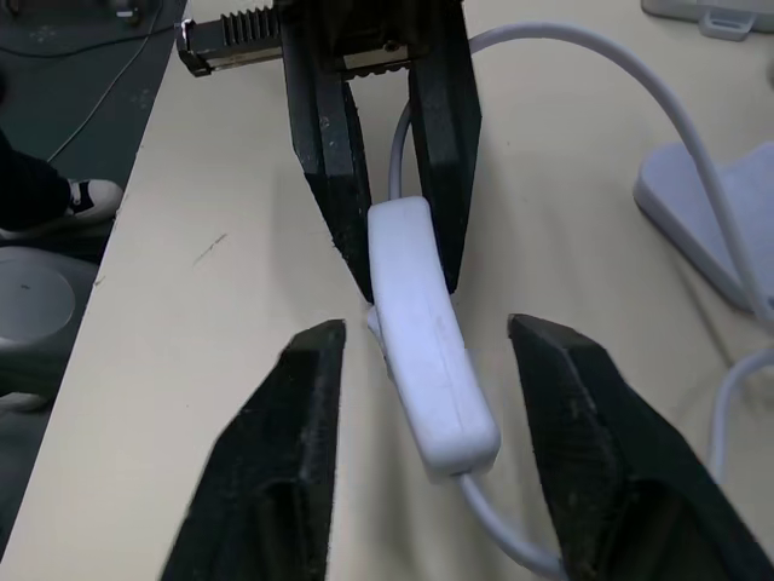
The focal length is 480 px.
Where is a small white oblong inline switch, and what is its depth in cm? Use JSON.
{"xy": [455, 430], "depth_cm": 7.9}
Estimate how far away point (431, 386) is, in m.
0.083
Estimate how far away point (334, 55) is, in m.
0.117
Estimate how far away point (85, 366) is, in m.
0.168
